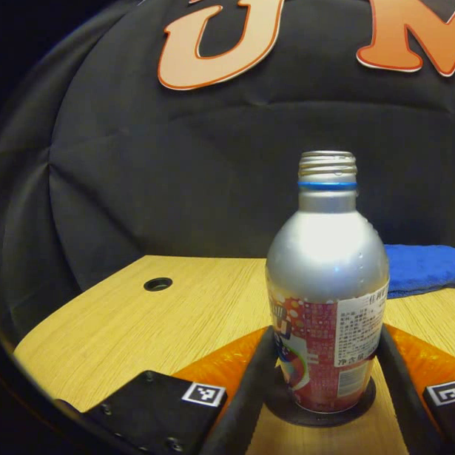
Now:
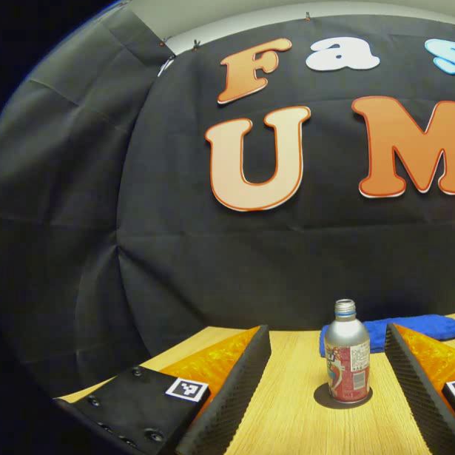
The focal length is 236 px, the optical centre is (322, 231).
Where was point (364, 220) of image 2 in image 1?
[360, 96]
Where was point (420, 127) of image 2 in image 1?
[440, 18]
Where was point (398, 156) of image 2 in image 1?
[412, 33]
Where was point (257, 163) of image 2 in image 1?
[218, 40]
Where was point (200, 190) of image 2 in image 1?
[146, 80]
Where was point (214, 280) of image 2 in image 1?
[148, 189]
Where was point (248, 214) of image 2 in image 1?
[198, 94]
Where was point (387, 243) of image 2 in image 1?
[393, 133]
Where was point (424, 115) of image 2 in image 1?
[444, 11]
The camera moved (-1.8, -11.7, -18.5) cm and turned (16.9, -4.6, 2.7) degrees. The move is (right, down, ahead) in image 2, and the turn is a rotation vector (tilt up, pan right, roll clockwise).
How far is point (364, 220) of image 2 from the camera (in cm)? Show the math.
In image 1: (360, 96)
Lens distortion: too large to triangulate
Depth by eye ≈ 55.8 cm
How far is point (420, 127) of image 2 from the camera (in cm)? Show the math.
In image 1: (440, 18)
Lens distortion: too large to triangulate
Depth by eye ≈ 53.6 cm
